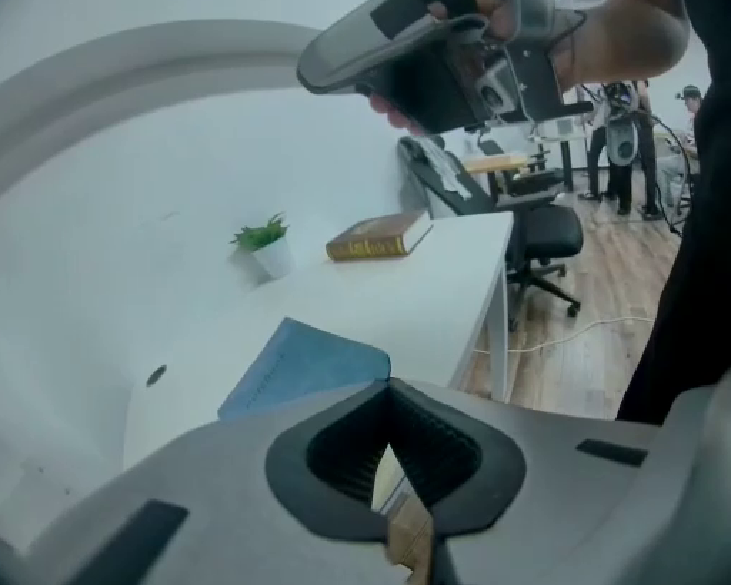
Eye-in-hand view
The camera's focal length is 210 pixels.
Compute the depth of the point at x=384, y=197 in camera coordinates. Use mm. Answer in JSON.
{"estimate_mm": 989}

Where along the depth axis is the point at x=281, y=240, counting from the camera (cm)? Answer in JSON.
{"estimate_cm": 54.7}

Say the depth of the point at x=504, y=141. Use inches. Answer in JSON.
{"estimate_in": 91.8}

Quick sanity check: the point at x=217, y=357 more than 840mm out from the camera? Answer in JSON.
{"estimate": false}

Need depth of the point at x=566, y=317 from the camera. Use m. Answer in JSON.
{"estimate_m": 0.869}

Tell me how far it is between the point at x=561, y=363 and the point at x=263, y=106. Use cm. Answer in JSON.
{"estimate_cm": 150.6}

